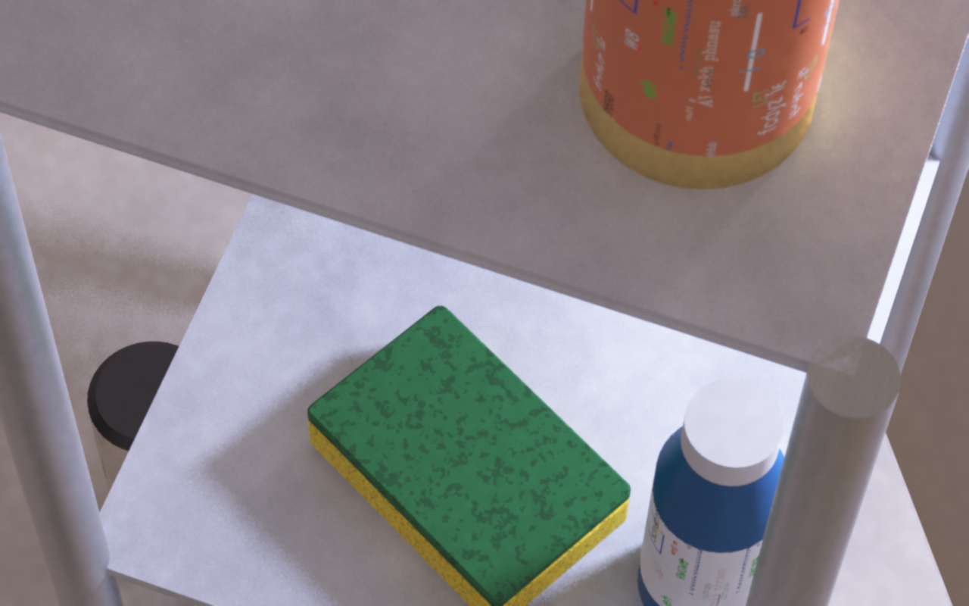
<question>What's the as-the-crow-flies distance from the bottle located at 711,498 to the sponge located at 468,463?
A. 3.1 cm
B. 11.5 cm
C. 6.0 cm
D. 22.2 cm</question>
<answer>B</answer>
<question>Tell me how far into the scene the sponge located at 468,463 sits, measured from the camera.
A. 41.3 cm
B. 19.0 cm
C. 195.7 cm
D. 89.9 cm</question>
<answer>D</answer>
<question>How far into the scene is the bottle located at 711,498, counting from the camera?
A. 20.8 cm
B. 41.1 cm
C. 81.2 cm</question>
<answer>C</answer>
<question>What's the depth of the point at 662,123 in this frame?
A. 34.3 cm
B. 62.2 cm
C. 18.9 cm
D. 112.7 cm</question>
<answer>B</answer>
